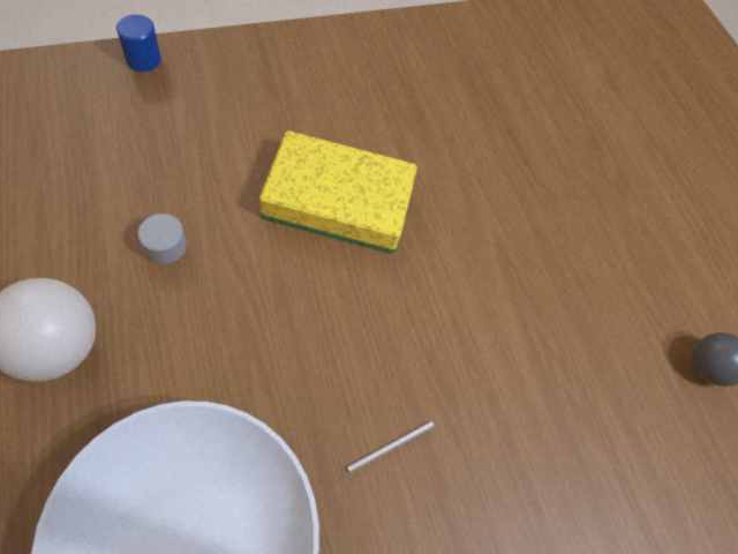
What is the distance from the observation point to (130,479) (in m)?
0.36

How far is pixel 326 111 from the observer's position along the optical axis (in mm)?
534

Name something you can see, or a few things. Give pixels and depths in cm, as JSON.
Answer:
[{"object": "cylinder", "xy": [163, 238], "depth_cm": 42.8}, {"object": "ball", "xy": [723, 359], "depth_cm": 42.9}]

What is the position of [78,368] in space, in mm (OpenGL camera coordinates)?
(-200, -63, -398)

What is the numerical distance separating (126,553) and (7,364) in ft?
0.44

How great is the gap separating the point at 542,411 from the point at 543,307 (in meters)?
0.08

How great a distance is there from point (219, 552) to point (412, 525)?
0.12 m

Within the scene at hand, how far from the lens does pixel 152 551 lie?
1.151 feet

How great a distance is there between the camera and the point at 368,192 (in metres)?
0.46

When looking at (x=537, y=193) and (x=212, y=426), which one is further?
(x=537, y=193)

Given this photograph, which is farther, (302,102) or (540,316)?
(302,102)

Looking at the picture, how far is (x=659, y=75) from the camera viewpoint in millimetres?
612

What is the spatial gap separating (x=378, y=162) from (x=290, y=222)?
0.09m

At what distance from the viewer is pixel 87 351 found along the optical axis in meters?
0.38

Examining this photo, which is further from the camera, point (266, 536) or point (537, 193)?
point (537, 193)

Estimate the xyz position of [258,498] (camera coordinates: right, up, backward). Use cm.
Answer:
(-7.0, -13.9, -36.9)

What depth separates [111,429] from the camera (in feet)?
1.14

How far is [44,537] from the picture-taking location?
1.046 ft
